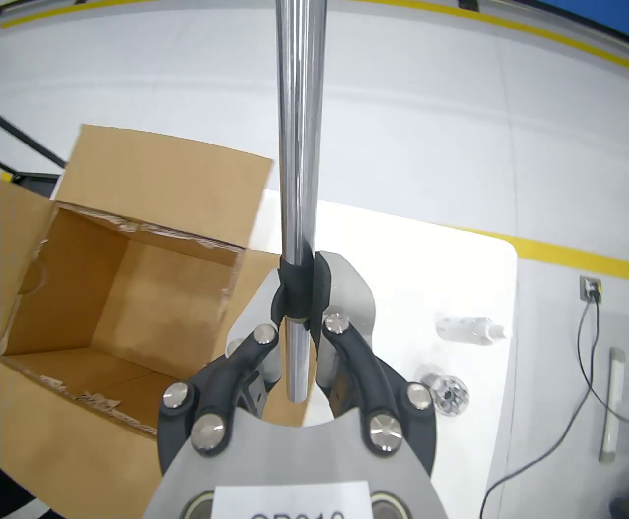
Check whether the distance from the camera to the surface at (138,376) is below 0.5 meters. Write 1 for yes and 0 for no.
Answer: 1
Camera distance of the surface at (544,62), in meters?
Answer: 1.283 meters
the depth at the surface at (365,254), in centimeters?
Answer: 44.2 centimeters
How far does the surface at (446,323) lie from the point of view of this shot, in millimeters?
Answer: 395 millimeters
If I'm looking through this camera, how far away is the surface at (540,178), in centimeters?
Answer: 112.0 centimeters
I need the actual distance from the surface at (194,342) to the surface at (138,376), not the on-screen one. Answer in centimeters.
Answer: 9.3 centimeters
